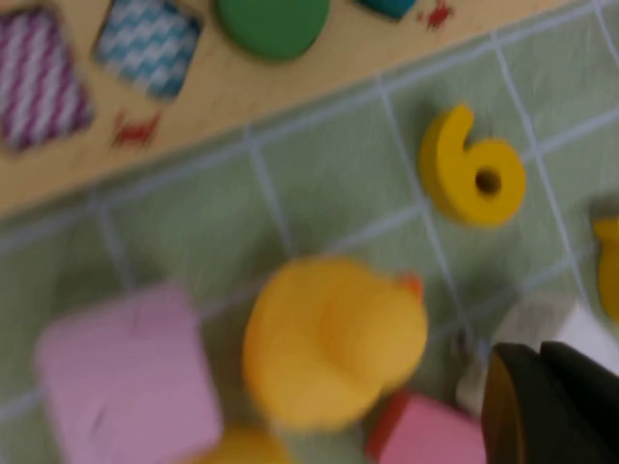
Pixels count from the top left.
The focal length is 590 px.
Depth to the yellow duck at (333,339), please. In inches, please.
around 6.3 inches
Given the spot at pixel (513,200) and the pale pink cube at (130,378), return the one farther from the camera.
the spot at pixel (513,200)
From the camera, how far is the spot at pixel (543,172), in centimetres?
around 22.6 centimetres
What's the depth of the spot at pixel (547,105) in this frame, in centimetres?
around 22.8 centimetres
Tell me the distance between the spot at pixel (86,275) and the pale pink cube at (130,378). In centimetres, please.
around 4.5 centimetres
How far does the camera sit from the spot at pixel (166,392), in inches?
around 5.8 inches
